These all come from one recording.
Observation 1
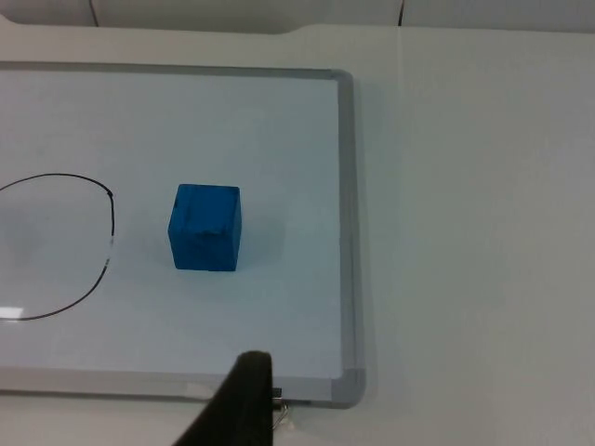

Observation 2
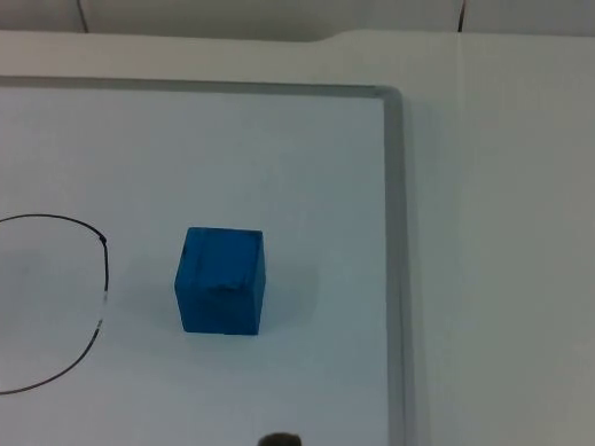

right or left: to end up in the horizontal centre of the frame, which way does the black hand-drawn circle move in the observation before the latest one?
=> right
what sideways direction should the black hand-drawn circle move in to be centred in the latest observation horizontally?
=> right
